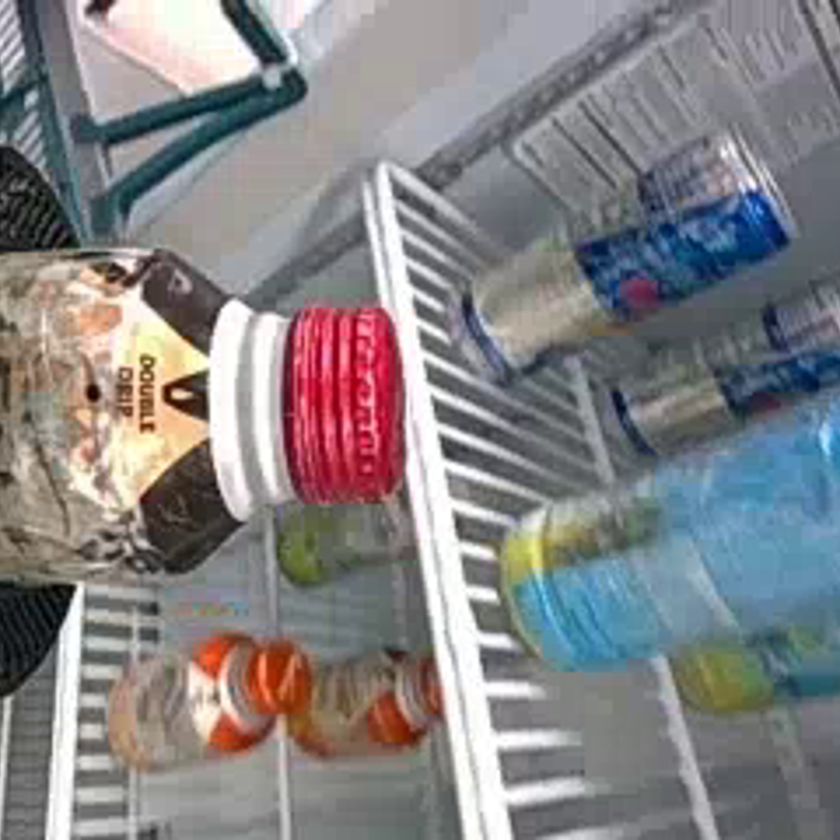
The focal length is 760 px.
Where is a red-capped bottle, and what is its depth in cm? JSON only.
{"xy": [372, 708], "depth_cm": 49.5}
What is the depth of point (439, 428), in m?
0.305
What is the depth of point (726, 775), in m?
0.444
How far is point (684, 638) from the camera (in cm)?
25.7
